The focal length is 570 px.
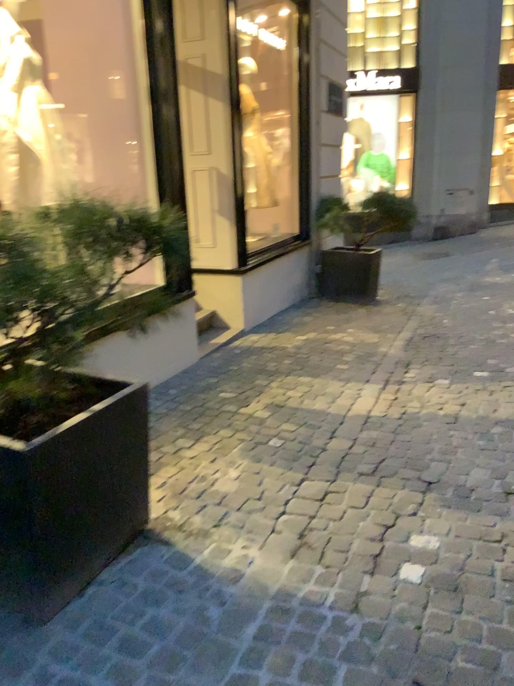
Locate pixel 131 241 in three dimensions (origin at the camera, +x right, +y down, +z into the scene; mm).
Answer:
(-440, -333, 2016)

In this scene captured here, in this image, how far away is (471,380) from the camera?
3.85 metres

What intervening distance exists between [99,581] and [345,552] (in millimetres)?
875

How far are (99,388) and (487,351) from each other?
3434 millimetres

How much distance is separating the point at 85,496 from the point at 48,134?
89.2 inches

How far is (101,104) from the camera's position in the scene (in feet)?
12.7

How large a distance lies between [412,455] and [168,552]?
4.34ft

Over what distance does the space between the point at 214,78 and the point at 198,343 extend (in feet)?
7.23

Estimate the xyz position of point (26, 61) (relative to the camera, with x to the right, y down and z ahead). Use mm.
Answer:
(-1255, -1498, 3127)

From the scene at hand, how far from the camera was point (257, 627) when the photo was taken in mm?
1753

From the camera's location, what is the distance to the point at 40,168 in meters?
3.26

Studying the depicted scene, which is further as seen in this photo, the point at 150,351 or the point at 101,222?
the point at 150,351

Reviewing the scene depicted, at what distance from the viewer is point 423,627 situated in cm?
169

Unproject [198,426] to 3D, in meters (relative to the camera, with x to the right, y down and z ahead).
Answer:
(-0.32, 0.51, 3.21)

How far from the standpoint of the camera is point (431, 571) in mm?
1933

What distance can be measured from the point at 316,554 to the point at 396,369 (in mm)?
2273

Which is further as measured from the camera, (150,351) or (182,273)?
(150,351)

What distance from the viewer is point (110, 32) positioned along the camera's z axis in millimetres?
3715

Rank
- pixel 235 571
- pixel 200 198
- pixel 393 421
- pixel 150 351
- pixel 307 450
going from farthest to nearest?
pixel 200 198 > pixel 150 351 > pixel 393 421 > pixel 307 450 > pixel 235 571

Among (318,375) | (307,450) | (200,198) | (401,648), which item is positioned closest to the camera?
(401,648)

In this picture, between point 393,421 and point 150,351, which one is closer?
point 393,421

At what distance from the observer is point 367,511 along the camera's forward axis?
2.35m

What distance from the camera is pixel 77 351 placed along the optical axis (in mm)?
1600
